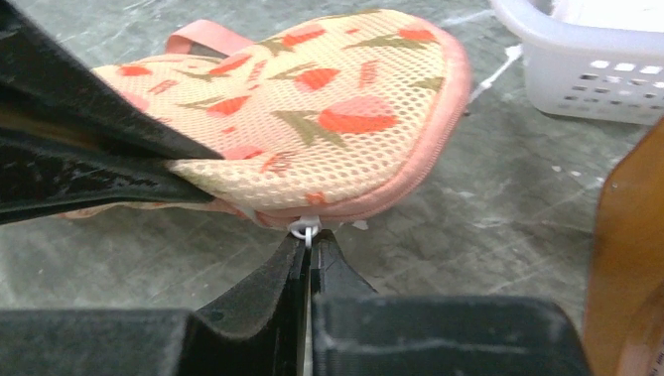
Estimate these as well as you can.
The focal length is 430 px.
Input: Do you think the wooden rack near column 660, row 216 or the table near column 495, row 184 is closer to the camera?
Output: the wooden rack
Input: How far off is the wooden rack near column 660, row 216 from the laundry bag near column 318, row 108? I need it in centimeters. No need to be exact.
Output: 14 cm
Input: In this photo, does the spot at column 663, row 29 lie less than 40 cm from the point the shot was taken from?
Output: yes
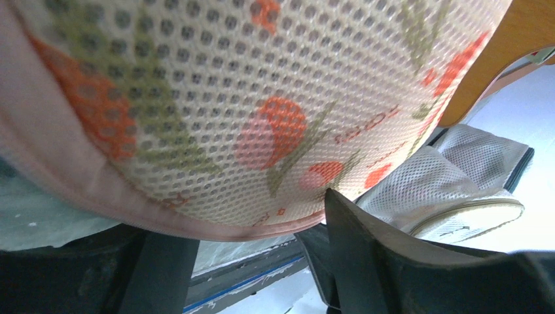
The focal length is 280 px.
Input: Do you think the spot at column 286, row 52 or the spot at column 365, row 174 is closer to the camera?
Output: the spot at column 286, row 52
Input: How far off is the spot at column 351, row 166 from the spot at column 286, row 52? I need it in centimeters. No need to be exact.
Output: 8 cm
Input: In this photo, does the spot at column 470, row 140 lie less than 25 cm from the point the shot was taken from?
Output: no
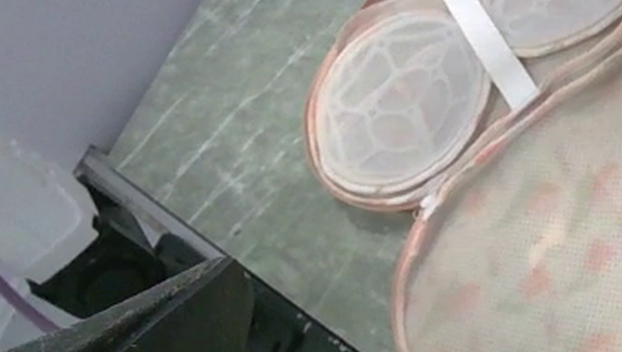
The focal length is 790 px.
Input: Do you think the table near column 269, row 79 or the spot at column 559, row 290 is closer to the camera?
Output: the spot at column 559, row 290
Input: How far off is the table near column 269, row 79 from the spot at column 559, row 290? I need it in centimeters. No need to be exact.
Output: 36 cm
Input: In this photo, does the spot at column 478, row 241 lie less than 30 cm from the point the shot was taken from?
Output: no
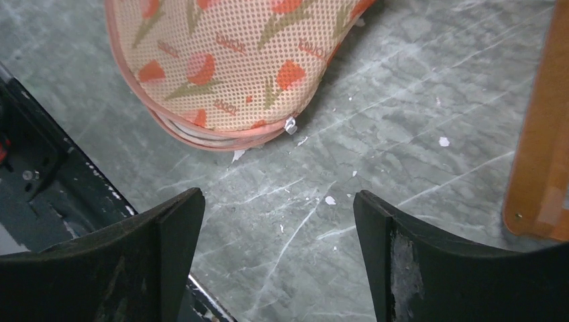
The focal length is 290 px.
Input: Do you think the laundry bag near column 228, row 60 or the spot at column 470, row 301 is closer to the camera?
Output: the spot at column 470, row 301
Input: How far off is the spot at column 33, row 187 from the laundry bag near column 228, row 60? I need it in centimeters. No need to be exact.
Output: 26 cm
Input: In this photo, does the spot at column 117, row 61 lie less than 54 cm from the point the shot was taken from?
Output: yes
